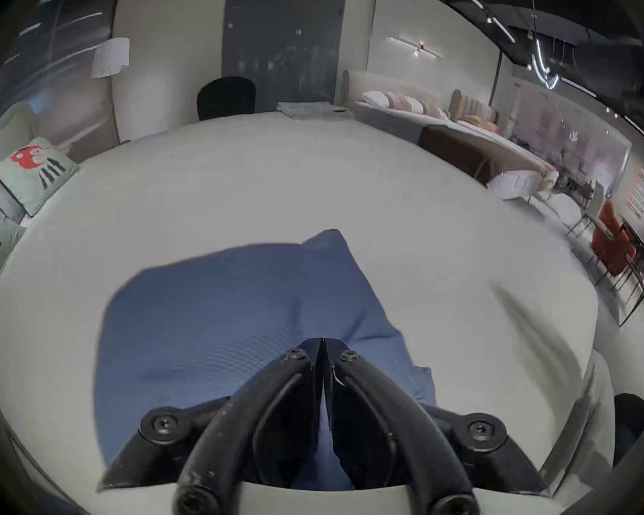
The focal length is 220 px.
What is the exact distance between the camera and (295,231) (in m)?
0.241

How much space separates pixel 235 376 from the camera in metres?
0.126

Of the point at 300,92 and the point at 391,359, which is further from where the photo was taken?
the point at 300,92

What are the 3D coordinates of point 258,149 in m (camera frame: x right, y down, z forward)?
(-0.152, -0.252, 0.453)

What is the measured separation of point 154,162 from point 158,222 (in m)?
0.354

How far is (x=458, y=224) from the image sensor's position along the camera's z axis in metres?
0.288

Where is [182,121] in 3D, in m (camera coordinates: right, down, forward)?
(-1.572, -1.493, 1.761)

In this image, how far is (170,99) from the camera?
4.983 feet

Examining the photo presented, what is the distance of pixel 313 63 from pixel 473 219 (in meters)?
2.838

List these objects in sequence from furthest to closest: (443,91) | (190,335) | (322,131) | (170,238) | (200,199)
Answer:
(443,91) > (322,131) > (200,199) > (170,238) > (190,335)

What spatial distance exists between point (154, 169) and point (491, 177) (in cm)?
171.5

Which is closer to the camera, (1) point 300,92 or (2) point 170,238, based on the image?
(2) point 170,238

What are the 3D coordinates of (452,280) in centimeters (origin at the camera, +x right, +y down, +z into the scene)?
(14.1, 2.6, 20.7)

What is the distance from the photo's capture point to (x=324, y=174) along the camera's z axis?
362 millimetres

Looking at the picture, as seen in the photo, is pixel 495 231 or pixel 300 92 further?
pixel 300 92

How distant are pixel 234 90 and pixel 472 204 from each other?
1797 mm

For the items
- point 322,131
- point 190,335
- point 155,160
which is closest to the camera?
point 190,335

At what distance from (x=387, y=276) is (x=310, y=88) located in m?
2.906

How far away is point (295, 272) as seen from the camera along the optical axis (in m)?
0.193

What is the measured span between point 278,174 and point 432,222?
0.859ft

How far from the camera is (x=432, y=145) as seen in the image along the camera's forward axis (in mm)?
1389

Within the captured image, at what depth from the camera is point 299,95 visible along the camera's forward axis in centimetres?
218.0

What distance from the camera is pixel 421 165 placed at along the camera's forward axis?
469 millimetres
